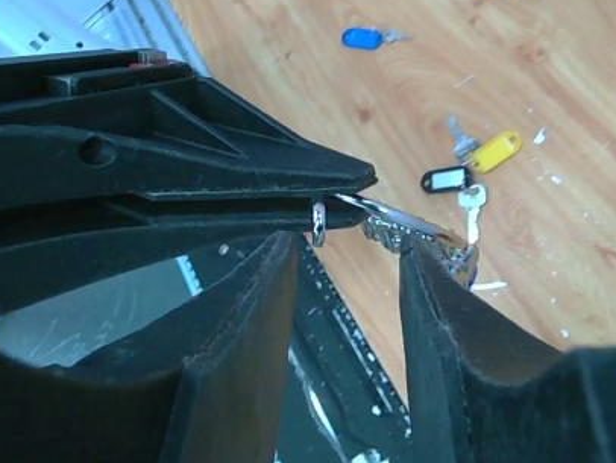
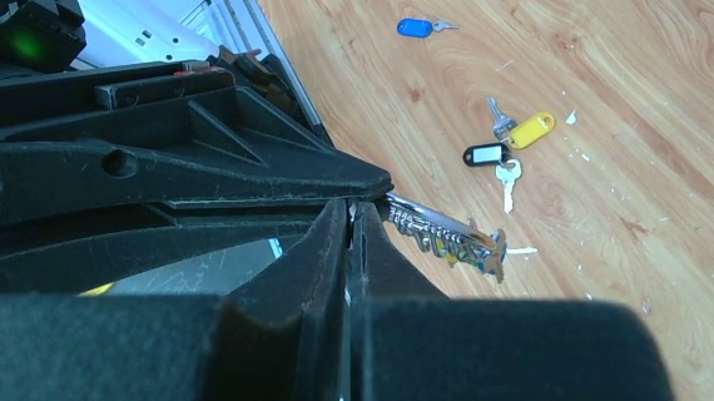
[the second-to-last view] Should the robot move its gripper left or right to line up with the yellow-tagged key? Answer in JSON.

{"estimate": "right"}

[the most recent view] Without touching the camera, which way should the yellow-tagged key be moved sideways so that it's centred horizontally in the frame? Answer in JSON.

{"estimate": "left"}

